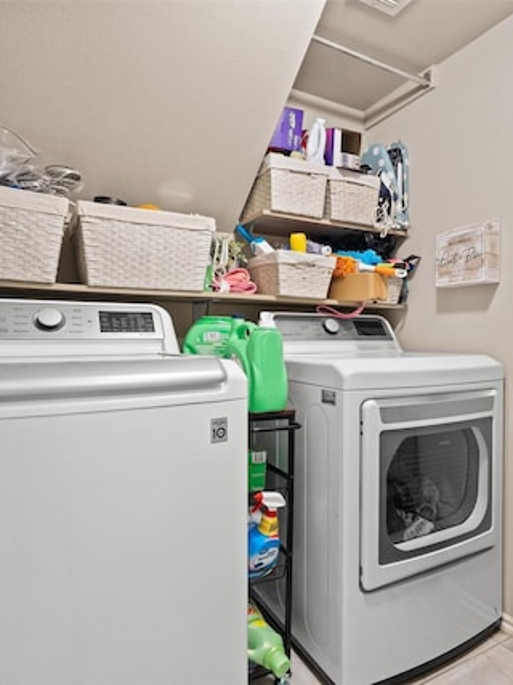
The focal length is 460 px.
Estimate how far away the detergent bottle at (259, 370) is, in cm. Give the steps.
Edge pixels: (251, 322), (263, 413)
True span ≈ 28.6 cm
Span in pixels = √((263 - 251)² + (413 - 322)²) = 92 px
Distance = focal length × true span / span in pixels = 460 × 28.6 / 92 = 143.0 cm
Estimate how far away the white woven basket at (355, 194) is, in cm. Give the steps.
Edge pixels: (325, 194), (378, 200)
True span ≈ 23.6 cm
Span in pixels = √((378 - 325)² + (200 - 194)²) = 53 px
Distance = focal length × true span / span in pixels = 460 × 23.6 / 53 = 204.8 cm
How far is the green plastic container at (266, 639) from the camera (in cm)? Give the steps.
Edge pixels: (250, 604), (286, 684)
True span ≈ 27.1 cm
Span in pixels = √((286 - 250)² + (684 - 604)²) = 88 px
Distance = focal length × true span / span in pixels = 460 × 27.1 / 88 = 141.7 cm
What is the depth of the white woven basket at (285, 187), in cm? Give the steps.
Edge pixels: (251, 187), (327, 187)
True span ≈ 31.4 cm
Span in pixels = 327 - 251 = 76 px
Distance = focal length × true span / span in pixels = 460 × 31.4 / 76 = 190.1 cm
